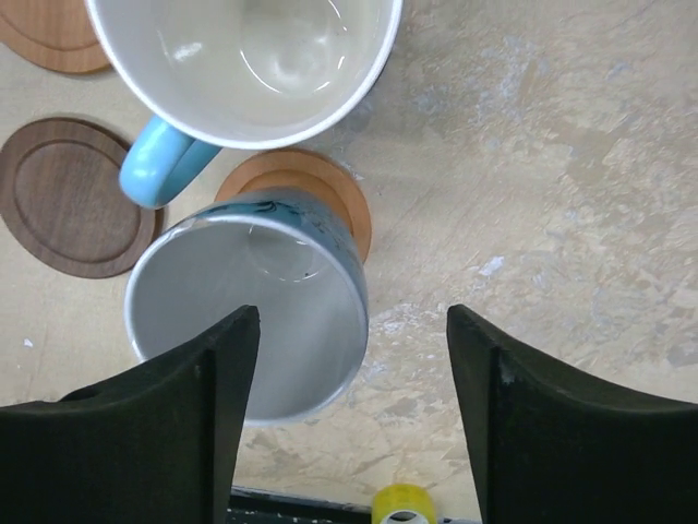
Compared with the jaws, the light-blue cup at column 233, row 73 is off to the left.
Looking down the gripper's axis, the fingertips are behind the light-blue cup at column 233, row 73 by 10 cm.
